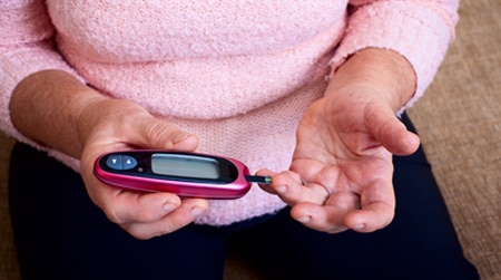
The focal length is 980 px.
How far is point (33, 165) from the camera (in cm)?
82.8
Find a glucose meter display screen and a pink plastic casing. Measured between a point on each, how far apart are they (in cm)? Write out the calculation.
Glucose meter display screen: pixel (185, 166), depth ≈ 64.7 cm
Pink plastic casing: pixel (179, 185), depth ≈ 64.2 cm
Gap across the image ≈ 1.3 cm
Depth gap = 64.7 - 64.2 = 0.5 cm
Distance = sqrt(gap across the image^2 + depth gap^2) = sqrt(1.3^2 + 0.5^2) = 1.4 cm
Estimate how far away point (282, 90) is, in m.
0.788
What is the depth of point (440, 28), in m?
0.799
